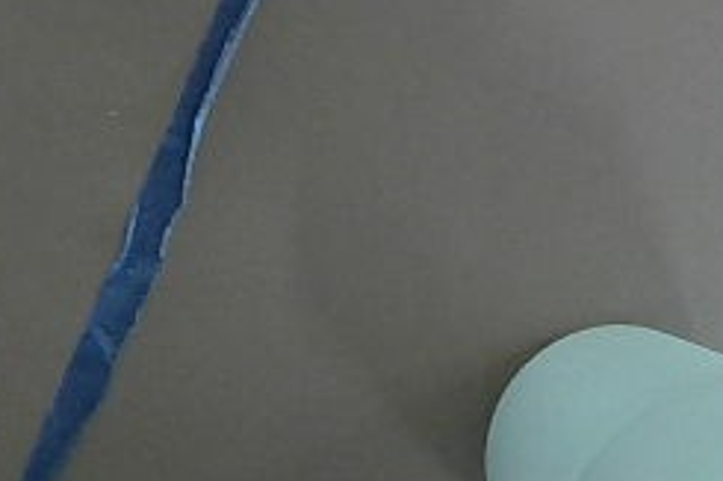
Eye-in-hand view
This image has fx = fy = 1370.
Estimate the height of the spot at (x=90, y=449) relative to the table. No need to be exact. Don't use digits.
Zero millimetres
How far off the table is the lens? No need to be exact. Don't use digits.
Two hundred ninety-one millimetres
